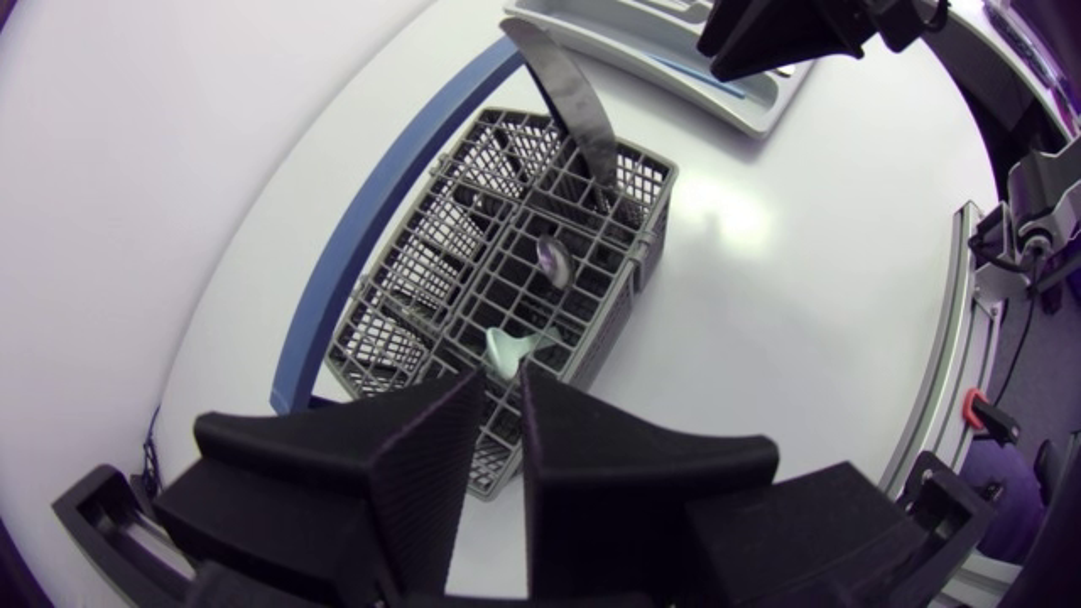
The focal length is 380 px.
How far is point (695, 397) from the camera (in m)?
0.27
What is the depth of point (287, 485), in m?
0.04
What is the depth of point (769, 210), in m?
0.29
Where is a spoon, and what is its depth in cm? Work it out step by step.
Position in the image: (553, 257)
Endpoints: (542, 236), (566, 286)
Size in pixels = √((566 - 542)² + (286 - 236)²) = 55 px
True size ≈ 2.6 cm
Depth = focal length · true size / size in pixels = 380 · 2.6 / 55 = 18.0 cm
